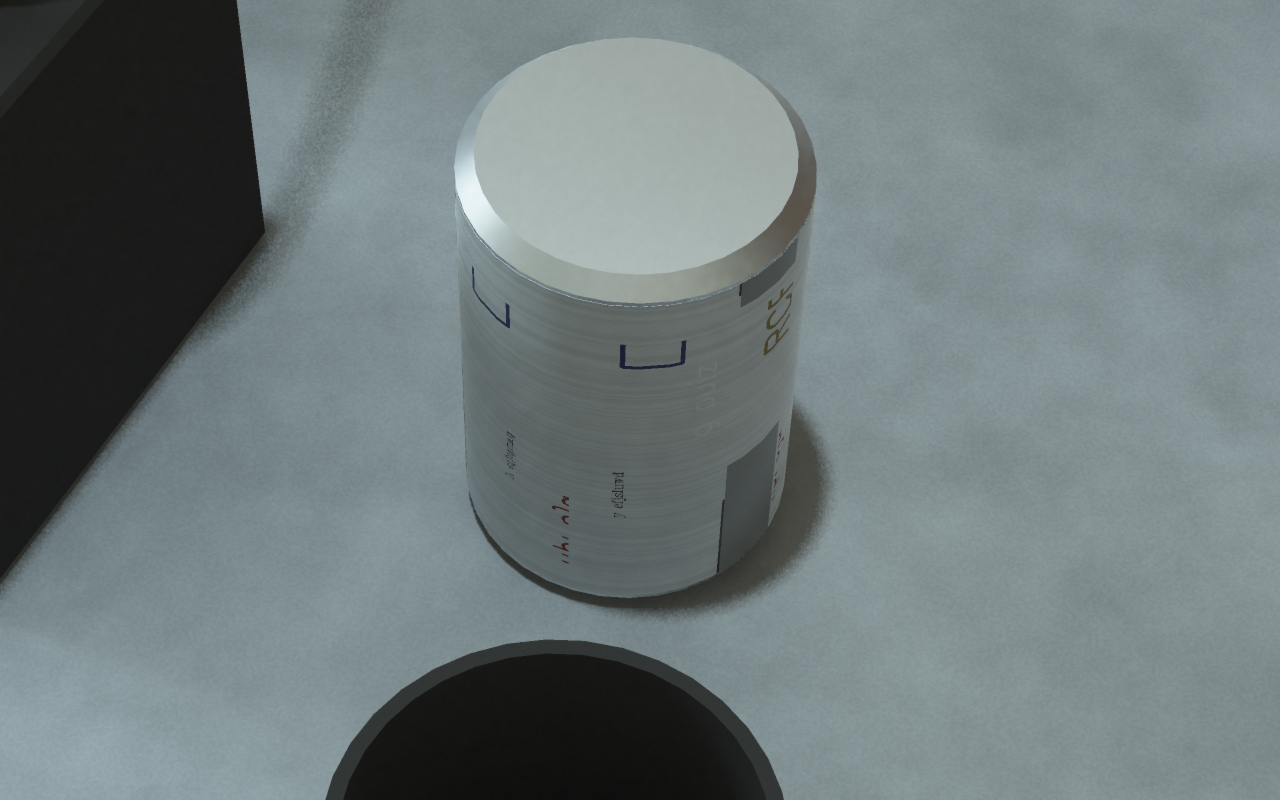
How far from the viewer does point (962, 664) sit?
0.62m

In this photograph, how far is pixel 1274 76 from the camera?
734mm

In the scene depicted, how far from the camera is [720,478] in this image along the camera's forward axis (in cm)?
59.5

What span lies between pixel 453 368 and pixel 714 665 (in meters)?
0.10

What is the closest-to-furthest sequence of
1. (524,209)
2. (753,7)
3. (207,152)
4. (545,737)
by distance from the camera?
(545,737), (524,209), (207,152), (753,7)

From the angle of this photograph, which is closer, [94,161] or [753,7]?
[94,161]

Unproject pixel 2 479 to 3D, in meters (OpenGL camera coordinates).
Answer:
(-0.140, -0.017, -0.605)

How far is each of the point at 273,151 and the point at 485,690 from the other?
0.25 meters

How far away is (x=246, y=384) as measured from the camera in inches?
26.01

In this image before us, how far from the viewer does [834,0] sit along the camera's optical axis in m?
0.75

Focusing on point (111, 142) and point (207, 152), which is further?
point (207, 152)

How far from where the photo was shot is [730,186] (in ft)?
1.82

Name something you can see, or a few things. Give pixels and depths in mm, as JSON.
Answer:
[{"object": "can", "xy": [630, 310], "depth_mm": 542}]

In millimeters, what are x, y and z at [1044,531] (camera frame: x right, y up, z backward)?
(94, -30, -639)

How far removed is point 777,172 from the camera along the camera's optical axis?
55.7 centimetres

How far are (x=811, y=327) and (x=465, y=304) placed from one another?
12.5cm

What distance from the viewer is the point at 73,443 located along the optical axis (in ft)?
2.07

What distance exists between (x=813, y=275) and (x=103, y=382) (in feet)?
0.58
